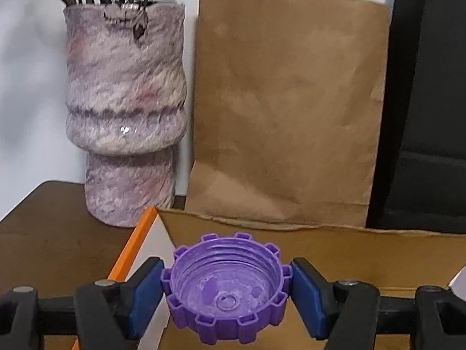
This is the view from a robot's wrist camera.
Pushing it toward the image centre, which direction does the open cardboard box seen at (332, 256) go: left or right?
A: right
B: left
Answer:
B
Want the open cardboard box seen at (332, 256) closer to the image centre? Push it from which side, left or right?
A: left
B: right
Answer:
B
